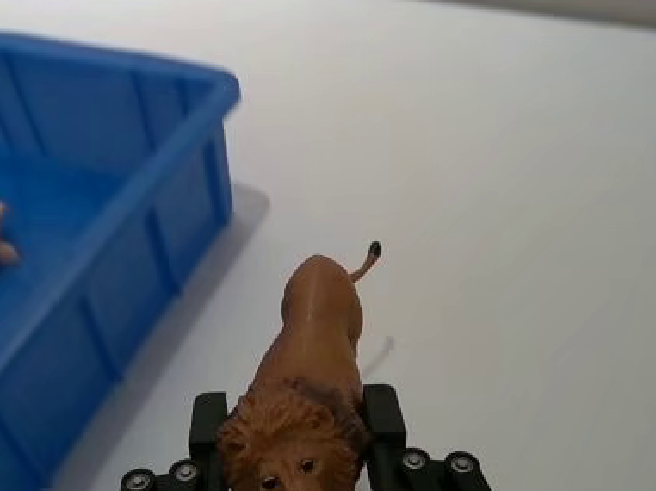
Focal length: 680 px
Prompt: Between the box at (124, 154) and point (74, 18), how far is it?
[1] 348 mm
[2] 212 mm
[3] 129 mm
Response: [2]

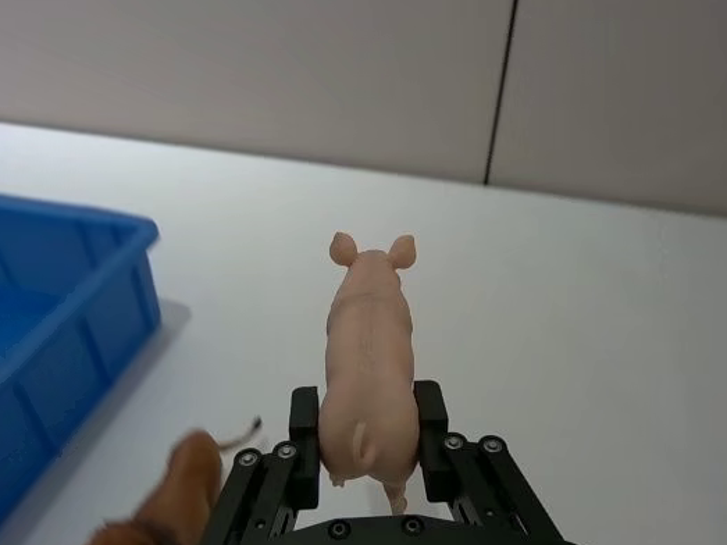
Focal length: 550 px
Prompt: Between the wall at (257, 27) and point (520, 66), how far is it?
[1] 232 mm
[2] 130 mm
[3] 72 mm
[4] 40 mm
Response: [1]

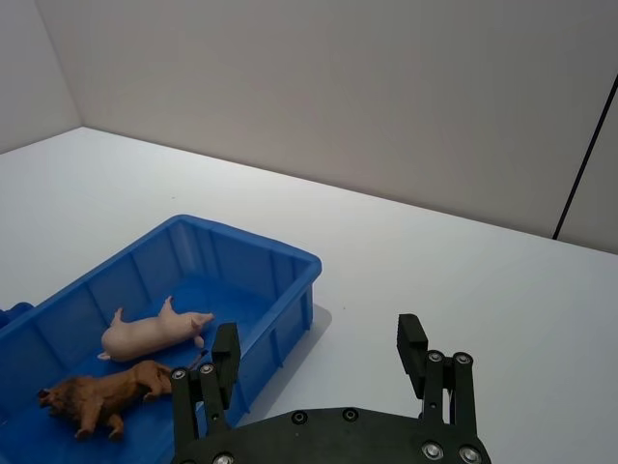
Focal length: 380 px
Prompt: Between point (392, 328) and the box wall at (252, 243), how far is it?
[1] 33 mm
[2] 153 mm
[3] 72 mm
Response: [2]

